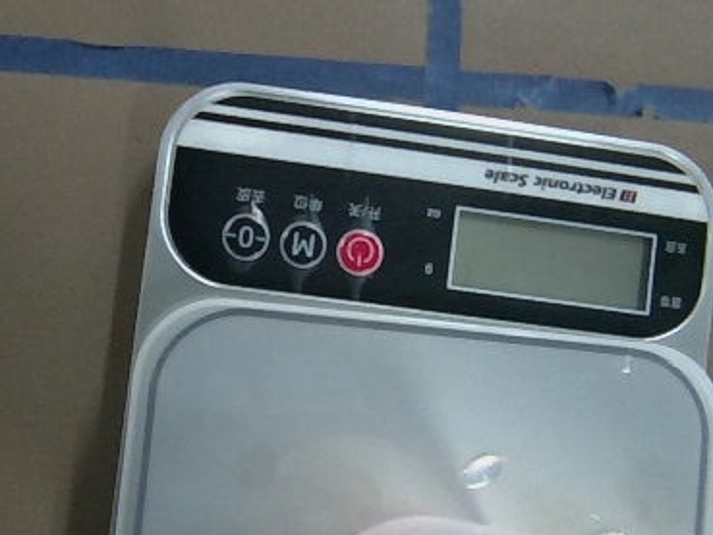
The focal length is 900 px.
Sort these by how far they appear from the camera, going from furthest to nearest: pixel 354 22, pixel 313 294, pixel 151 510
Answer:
pixel 354 22 > pixel 313 294 > pixel 151 510

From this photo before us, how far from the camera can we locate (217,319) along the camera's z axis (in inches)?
8.12

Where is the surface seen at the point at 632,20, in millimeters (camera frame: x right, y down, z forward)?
(79, -71, 271)

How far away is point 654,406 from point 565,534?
38 millimetres

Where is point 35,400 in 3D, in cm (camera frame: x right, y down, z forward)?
(-8.5, 3.5, 23.1)

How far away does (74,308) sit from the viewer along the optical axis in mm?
234

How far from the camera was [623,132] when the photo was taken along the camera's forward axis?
0.879ft

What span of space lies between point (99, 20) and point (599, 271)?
0.149 m

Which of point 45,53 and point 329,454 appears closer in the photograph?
point 329,454

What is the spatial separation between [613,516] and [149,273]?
0.416 feet

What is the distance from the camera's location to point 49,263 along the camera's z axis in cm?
23.4

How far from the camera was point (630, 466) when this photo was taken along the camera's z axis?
22.3 cm

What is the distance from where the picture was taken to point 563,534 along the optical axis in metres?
0.219

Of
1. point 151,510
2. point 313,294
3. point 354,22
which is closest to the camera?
point 151,510

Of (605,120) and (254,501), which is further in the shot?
(605,120)

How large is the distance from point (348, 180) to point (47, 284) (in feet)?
0.278

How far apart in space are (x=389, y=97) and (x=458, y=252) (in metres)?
0.051

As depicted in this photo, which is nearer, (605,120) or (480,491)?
(480,491)

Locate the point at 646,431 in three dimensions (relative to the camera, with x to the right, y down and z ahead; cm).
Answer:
(7.0, 4.0, 22.5)

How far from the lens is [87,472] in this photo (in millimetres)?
232

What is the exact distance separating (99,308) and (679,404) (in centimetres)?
14.9

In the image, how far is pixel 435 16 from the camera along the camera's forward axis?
0.259 metres

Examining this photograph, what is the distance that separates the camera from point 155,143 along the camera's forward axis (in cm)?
24.2
